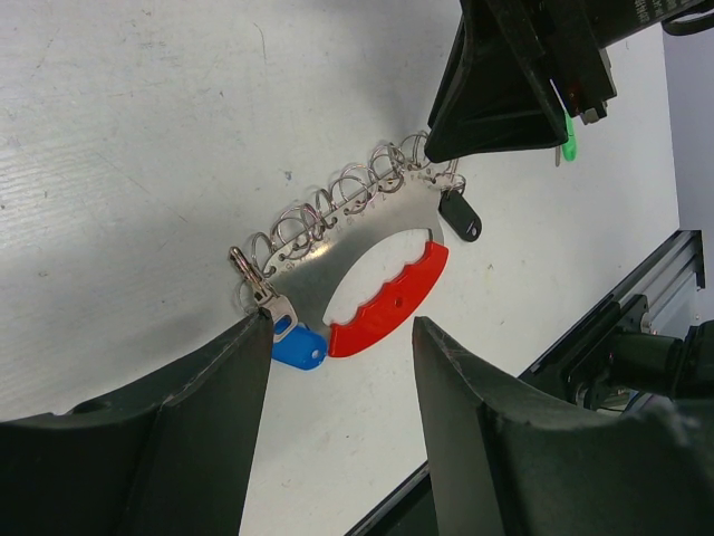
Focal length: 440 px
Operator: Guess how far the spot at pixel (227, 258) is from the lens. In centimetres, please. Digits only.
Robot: 22
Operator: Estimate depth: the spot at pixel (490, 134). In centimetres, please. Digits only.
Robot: 24
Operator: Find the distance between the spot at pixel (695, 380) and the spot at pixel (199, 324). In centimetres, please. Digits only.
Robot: 43
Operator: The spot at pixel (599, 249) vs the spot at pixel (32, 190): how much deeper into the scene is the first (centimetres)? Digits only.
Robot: 29
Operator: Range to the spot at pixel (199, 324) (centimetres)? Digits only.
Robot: 22
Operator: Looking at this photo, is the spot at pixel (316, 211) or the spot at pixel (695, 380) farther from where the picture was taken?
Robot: spot at pixel (695, 380)
